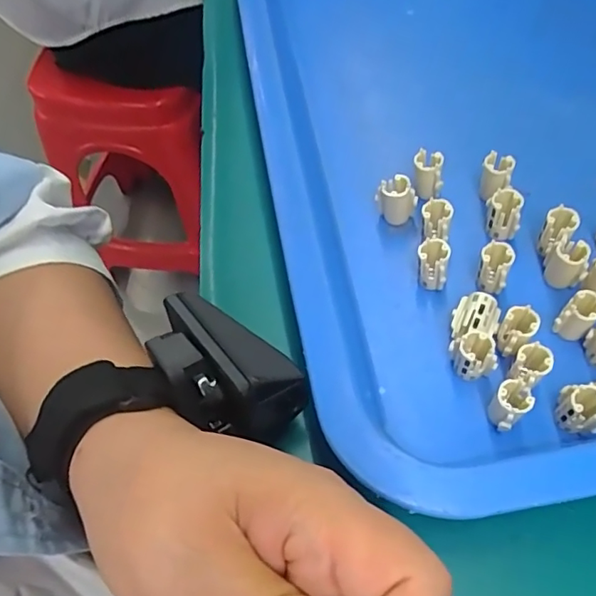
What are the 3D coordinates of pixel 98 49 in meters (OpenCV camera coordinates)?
(-0.307, -0.382, 0.944)

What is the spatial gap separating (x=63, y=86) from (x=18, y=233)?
0.753 metres

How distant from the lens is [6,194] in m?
0.282

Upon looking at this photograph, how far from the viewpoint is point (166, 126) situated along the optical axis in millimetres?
930

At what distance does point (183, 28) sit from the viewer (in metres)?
0.836

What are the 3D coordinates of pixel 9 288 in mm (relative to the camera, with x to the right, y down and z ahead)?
(-134, -1, 269)

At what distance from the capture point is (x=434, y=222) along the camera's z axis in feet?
0.817

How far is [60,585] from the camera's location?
0.211 meters

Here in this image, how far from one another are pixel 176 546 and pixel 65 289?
0.608ft

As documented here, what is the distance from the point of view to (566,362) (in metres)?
0.226

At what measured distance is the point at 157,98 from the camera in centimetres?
91.4

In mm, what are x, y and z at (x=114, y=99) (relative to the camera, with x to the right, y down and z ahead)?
(-278, -298, 917)

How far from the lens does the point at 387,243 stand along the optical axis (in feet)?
0.901

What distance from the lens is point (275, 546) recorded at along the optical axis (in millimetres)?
133

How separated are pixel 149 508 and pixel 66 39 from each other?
0.851 m

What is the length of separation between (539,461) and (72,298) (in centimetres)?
23.0
